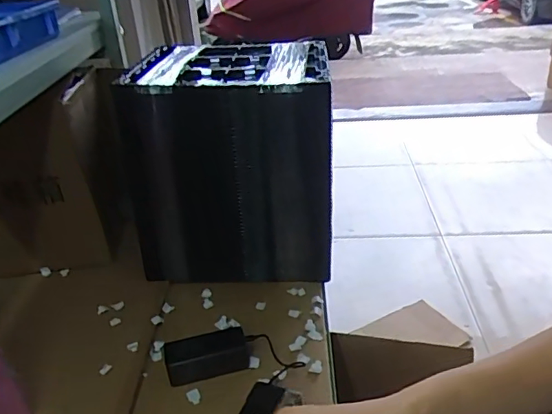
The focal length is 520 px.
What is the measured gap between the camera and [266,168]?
899 mm

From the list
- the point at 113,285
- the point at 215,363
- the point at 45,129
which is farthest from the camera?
the point at 113,285

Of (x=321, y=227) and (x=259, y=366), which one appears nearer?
(x=259, y=366)

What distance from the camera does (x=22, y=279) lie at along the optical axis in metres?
1.02

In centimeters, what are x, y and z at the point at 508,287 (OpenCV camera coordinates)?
(89.6, 30.8, 198.8)

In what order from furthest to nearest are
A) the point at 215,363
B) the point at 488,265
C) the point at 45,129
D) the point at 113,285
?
the point at 488,265 → the point at 113,285 → the point at 45,129 → the point at 215,363

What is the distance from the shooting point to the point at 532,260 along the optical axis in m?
2.12

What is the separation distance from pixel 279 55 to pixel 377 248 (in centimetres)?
133.7

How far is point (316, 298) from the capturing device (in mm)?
945

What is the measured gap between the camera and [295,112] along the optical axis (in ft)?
2.79

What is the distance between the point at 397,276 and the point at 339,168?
0.83 metres

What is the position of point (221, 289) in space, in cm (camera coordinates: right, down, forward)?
(-10.5, 15.7, 98.9)

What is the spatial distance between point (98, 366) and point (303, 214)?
1.413 feet

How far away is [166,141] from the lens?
2.858ft

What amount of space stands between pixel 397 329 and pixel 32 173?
1.35m

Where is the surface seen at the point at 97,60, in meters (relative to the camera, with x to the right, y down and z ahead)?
(-0.370, -0.303, 1.072)

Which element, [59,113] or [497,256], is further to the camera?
[497,256]

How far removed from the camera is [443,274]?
6.723 ft

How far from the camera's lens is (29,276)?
40.46 inches

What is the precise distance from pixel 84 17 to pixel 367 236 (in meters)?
1.53

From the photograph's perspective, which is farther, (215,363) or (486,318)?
(486,318)

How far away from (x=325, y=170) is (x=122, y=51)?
1.706 ft

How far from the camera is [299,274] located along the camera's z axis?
1.00 m
